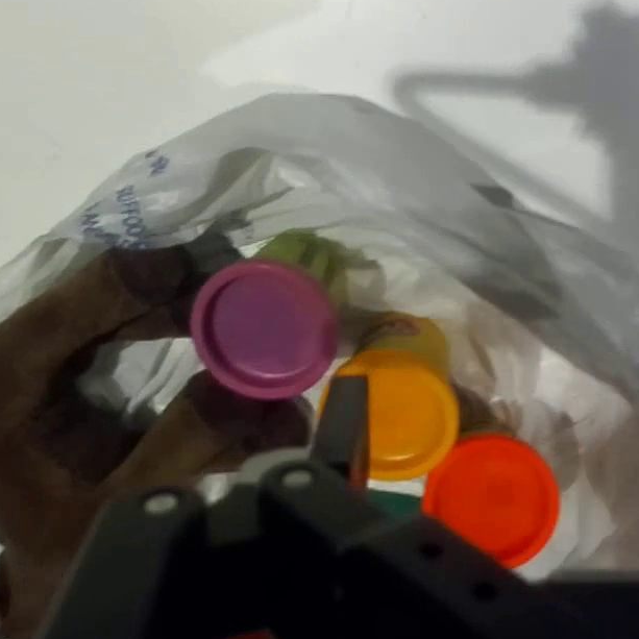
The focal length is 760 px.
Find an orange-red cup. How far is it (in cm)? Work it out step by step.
Location: (494, 499)
Endpoints: (445, 458), (553, 530)
Apparent span = √((553 - 445)² + (530 - 458)²) = 130 px
Physical span ≈ 4.8 cm
Distance = focal length · physical span / apparent span = 760 · 4.8 / 130 = 28.1 cm
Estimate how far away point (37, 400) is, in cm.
28.0
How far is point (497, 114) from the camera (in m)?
0.281
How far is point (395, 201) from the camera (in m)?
0.235
